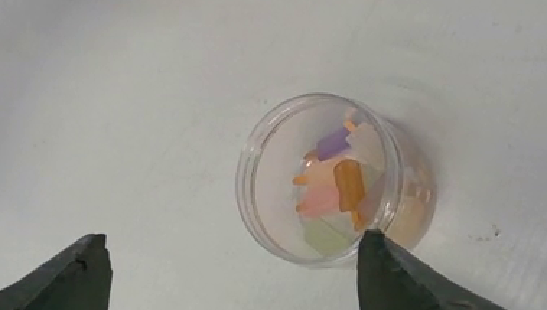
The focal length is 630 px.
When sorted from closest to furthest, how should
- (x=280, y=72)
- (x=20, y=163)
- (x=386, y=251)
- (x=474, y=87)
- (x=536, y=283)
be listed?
(x=386, y=251), (x=536, y=283), (x=474, y=87), (x=280, y=72), (x=20, y=163)

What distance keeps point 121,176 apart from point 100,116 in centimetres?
5.7

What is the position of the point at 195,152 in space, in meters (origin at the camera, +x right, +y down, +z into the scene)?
(-0.052, -0.002, 0.409)

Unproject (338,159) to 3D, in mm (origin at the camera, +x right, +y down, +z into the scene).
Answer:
(36, 3, 351)

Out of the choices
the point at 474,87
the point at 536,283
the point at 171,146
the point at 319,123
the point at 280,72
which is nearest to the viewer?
the point at 536,283

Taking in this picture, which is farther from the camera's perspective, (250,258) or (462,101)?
(250,258)

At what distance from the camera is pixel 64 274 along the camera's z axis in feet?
0.356

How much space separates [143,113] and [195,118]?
1.92 inches

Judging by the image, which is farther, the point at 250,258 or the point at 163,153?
the point at 163,153

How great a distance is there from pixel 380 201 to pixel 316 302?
0.228 ft

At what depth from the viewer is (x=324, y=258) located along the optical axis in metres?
0.321

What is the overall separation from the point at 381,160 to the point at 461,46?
74mm

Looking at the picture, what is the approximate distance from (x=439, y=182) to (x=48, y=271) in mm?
247

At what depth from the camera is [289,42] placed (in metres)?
0.391

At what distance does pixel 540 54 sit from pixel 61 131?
34.4 centimetres

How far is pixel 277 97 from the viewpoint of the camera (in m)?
0.386

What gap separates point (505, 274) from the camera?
0.978 ft

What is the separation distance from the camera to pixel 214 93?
0.413 m

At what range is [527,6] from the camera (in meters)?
0.322

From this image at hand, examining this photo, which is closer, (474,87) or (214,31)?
(474,87)

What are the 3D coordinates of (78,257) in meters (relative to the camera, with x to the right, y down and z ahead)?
(-0.038, 0.020, 0.119)

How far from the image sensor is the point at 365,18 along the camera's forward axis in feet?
1.205

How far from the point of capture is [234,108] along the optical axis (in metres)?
0.402
